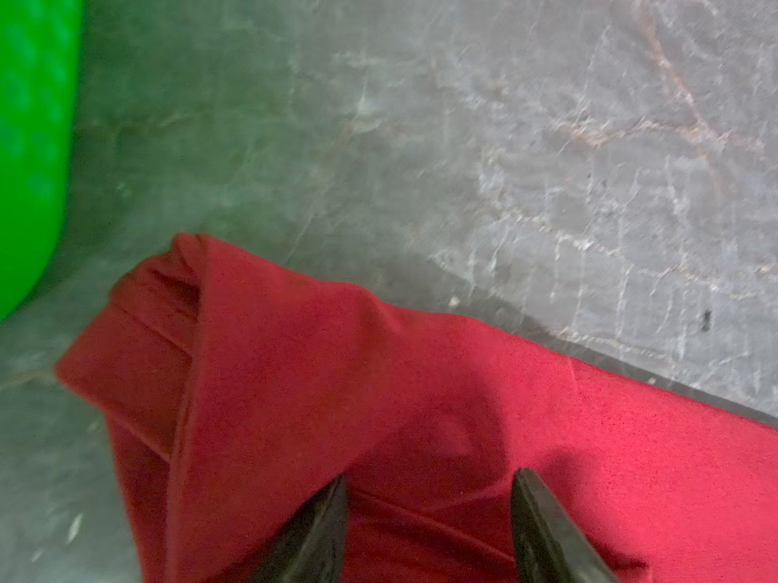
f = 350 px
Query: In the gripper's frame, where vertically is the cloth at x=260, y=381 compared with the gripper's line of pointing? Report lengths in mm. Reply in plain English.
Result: Roughly 31 mm up.
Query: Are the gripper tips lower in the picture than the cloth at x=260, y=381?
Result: Yes.
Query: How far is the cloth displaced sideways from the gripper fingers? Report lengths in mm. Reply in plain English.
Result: That's 41 mm left.
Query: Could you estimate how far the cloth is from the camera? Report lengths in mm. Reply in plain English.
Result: Roughly 88 mm from the viewpoint.
